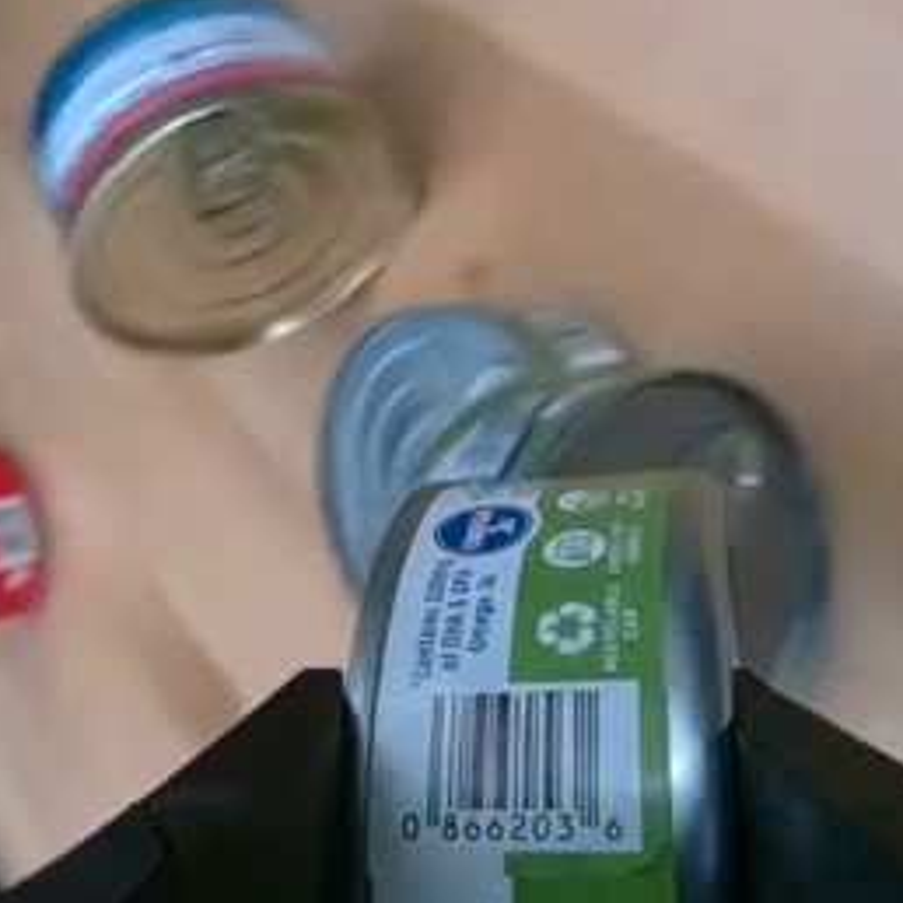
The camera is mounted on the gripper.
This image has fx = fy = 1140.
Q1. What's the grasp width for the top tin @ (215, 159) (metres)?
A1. 0.071 metres

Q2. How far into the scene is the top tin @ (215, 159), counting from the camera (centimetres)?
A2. 25.3 centimetres

